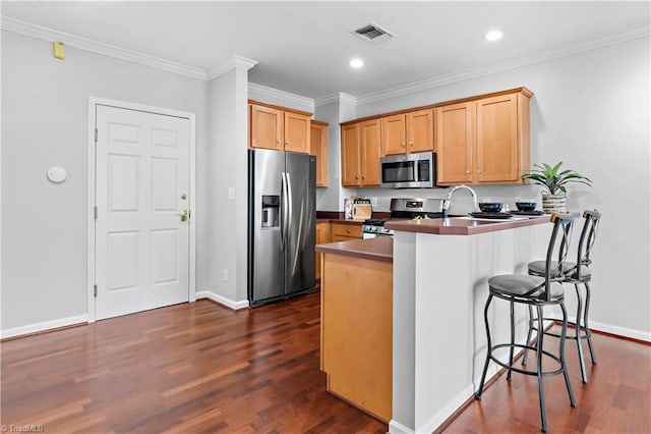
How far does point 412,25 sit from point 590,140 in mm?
1924

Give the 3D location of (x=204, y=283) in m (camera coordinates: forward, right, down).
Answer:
(4.29, -1.40, 0.77)

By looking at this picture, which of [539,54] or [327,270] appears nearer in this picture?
[327,270]

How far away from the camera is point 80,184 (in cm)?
339

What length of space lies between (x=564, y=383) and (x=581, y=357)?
20cm

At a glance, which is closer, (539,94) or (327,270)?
(327,270)

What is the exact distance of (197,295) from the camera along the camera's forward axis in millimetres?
4234

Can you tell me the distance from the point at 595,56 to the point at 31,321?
5.46m

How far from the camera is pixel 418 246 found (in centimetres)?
168

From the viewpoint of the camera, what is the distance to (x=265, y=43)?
3.46 meters

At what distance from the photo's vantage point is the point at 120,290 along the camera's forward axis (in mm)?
3650

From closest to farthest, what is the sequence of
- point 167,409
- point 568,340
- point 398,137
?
1. point 167,409
2. point 568,340
3. point 398,137

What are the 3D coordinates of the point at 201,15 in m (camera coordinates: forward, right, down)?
(2.95, -0.98, -1.60)

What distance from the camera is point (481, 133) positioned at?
3818 millimetres

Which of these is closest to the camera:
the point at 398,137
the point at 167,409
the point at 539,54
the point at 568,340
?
the point at 167,409

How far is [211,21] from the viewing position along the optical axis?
3.05 m

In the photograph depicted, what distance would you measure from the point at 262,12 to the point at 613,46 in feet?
9.95

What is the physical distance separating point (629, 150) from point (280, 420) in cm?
350

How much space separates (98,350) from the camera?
2.80 meters

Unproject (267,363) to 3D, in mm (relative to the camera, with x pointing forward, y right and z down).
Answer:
(2586, -408, 1018)

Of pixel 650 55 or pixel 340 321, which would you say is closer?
pixel 340 321

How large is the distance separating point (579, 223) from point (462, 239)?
2159mm

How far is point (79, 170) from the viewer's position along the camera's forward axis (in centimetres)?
338
